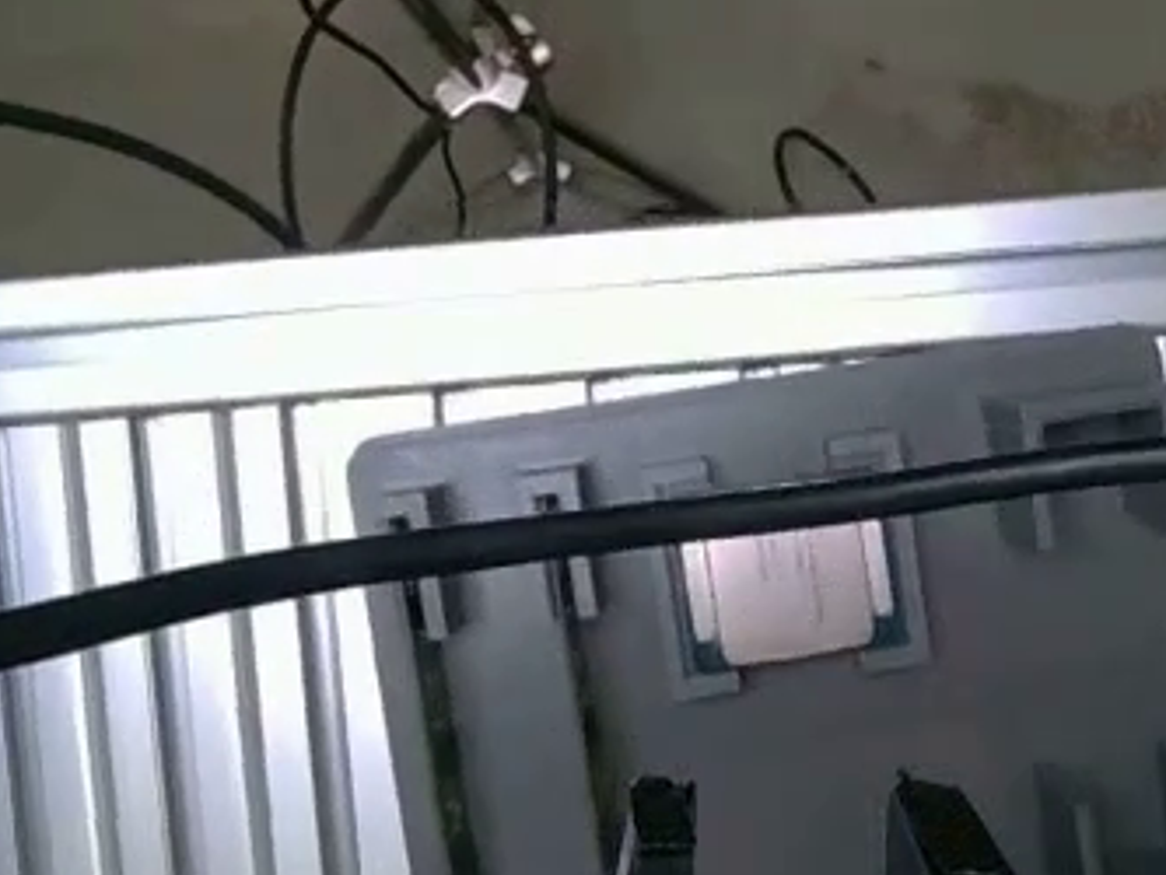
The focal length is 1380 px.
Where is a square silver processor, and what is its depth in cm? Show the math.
Pixel: (786, 593)
Edge pixels: (690, 608), (891, 583)
Size in the image = √((891 − 690)² + (608 − 583)²) = 203 px
Actual size ≈ 4.9 cm
Distance = focal length × actual size ÷ size in the image = 1380 × 4.9 ÷ 203 = 33.3 cm
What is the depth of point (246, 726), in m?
0.357
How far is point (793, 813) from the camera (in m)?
0.349
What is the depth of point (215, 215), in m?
1.203
